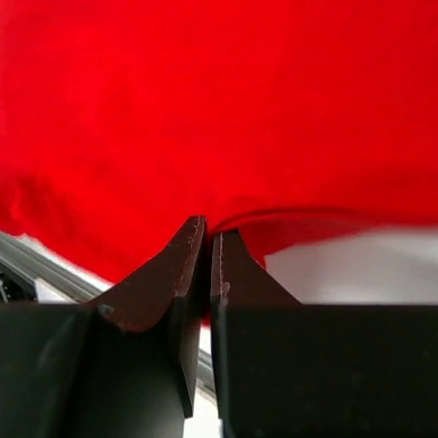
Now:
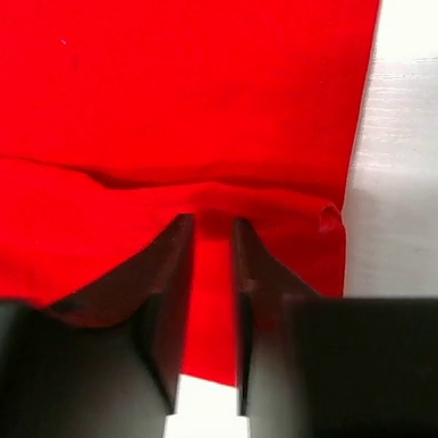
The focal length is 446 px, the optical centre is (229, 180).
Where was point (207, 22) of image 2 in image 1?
out of view
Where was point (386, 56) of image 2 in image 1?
out of view
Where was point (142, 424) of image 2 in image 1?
on the gripper
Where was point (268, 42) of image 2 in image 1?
out of view
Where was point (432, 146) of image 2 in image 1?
out of view
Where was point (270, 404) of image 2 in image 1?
on the gripper
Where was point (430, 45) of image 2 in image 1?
out of view
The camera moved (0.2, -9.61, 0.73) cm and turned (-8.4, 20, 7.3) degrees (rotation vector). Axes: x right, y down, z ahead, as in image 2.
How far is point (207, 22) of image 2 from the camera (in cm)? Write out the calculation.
Same point in image 1: out of view, so can't triangulate
Depth by eye ≈ 15.3 cm
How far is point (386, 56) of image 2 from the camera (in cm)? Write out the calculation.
Same point in image 1: out of view, so can't triangulate
Depth by eye ≈ 13.5 cm
